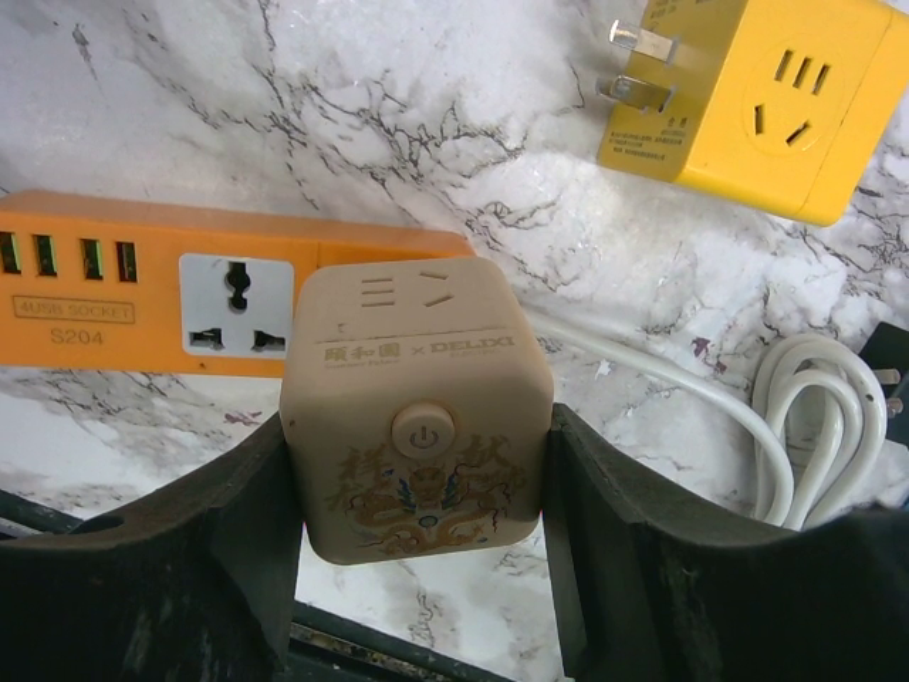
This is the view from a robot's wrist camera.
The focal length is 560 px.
Question: If two balls were rolled at equal speed straight from the camera, one to the orange power strip and one to the beige cube plug adapter at (418, 387), which object would be hit later, the beige cube plug adapter at (418, 387) or the orange power strip? Answer in JSON.
Answer: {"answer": "the orange power strip"}

Question: Told to pick the object farther left in the photo, which should the robot choose: the beige cube plug adapter at (418, 387) or the orange power strip? Answer in JSON.
Answer: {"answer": "the orange power strip"}

Question: Moving the beige cube plug adapter at (418, 387) and the orange power strip only sideways so that one eclipses the other as seen from the camera, which does the eclipsing, the orange power strip or the beige cube plug adapter at (418, 387)? Answer in JSON.
Answer: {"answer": "the beige cube plug adapter"}

Question: A scan reads the image's pixels row by row starting from the bottom. Which does it reach first, the yellow cube adapter at (759, 103) or the orange power strip? Answer in JSON.
Answer: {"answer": "the orange power strip"}

Question: If the orange power strip were slid straight toward the yellow cube adapter at (759, 103), would it move right or left across the image? Answer in JSON.
Answer: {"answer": "right"}

Question: Using pixel coordinates with the origin at the top-left corner, does the beige cube plug adapter at (418, 387) have a smaller x value than the yellow cube adapter at (759, 103)? Answer in JSON.
Answer: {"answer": "yes"}

